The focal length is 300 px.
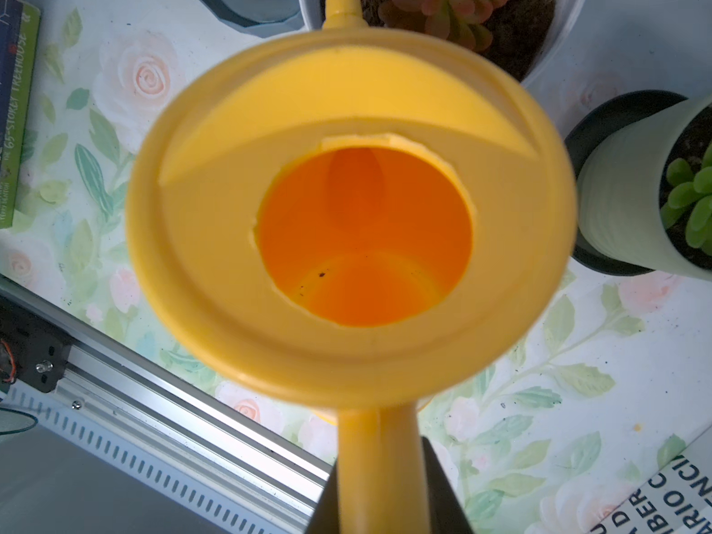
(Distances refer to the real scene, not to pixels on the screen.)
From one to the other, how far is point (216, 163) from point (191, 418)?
0.365 m

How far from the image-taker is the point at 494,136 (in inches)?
2.47

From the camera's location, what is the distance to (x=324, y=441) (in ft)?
1.058

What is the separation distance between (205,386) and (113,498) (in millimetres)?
190

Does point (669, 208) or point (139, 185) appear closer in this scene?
point (139, 185)

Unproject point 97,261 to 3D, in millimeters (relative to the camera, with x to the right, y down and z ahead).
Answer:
(-263, -4, 331)

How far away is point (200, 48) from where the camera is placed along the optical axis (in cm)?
28.1

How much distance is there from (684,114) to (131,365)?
49.2cm

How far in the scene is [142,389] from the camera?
0.349 metres

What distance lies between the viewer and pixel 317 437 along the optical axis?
323mm

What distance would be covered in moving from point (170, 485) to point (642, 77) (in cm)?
59.5

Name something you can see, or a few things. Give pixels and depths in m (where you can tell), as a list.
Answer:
- pale green pot [635, 196]: 0.167 m
- yellow watering can [348, 220]

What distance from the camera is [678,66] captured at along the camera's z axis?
0.726 ft

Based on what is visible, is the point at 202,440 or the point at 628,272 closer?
the point at 628,272

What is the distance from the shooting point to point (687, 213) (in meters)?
0.168

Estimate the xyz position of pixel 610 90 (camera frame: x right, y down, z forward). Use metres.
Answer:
(0.203, -0.131, 0.232)

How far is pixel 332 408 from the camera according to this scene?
0.162 ft
